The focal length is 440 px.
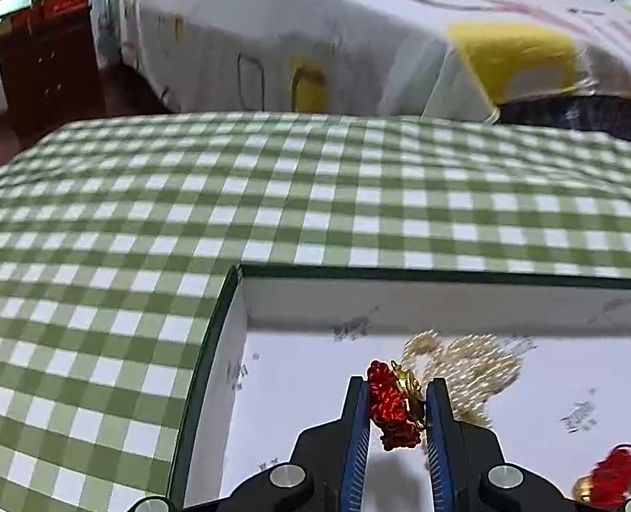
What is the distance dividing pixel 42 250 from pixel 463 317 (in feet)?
0.84

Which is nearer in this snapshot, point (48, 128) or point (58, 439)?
point (58, 439)

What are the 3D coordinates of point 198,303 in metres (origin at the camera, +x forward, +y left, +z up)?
(0.213, 0.058, -0.022)

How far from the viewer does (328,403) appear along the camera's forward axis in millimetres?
169

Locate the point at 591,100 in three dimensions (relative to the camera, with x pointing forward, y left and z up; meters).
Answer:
(0.520, -0.385, 0.234)

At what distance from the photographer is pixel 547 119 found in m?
0.48

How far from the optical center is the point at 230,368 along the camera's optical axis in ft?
0.56

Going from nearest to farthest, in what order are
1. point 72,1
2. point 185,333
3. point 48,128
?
point 185,333, point 72,1, point 48,128

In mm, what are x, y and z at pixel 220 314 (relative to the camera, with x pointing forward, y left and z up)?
(167, 37, -22)

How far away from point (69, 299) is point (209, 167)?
13.3 centimetres

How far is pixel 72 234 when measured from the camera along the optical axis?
260 millimetres

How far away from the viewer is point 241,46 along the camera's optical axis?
0.69 m

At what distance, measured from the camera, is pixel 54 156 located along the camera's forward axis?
388mm

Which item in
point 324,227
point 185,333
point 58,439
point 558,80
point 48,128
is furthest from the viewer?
point 48,128

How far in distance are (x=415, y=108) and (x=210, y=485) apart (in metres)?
0.39

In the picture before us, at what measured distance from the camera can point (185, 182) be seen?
0.29 metres

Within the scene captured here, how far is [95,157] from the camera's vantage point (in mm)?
379

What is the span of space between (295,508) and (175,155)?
0.955ft

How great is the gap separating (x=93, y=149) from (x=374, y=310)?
347 mm

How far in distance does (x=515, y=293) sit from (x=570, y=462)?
76mm

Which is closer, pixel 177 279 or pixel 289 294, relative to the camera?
pixel 289 294

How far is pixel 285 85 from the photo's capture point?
0.62 metres
